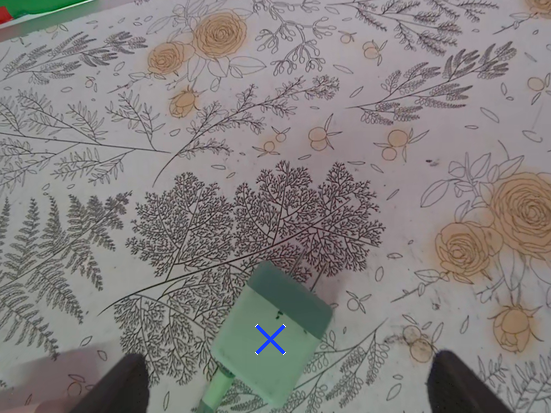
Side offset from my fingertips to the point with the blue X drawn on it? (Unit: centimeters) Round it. left by 1 cm
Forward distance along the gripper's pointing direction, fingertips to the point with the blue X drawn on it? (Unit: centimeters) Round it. 5 cm
